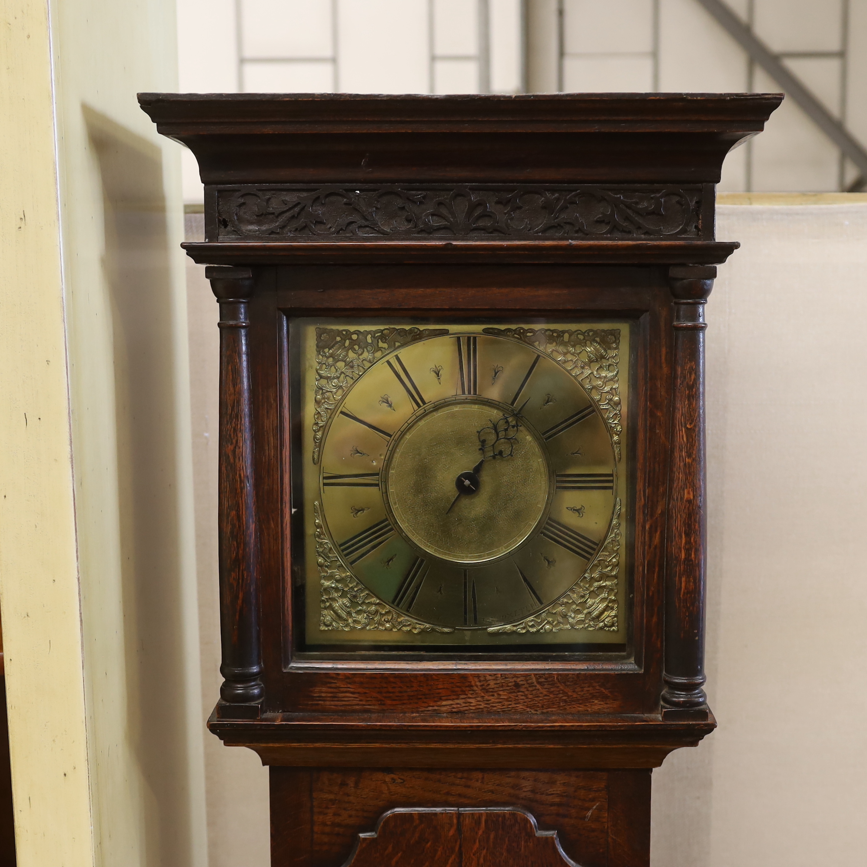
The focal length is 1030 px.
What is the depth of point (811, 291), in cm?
110.2
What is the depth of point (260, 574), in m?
0.847
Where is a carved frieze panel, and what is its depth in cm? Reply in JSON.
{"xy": [458, 212], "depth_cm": 81.5}
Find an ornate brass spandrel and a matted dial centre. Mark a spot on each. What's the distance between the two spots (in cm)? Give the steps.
Ornate brass spandrel: at (353, 594), depth ≈ 86.3 cm
Matted dial centre: at (466, 481), depth ≈ 84.6 cm
Gap across the image ≈ 13.5 cm
Depth gap = 86.3 - 84.6 = 1.7 cm
Total distance = √(gap across the image² + depth gap²) = √(13.5² + 1.7²) = 13.6 cm
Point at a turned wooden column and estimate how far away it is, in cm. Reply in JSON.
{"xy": [236, 499], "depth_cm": 83.3}
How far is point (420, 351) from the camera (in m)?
0.846
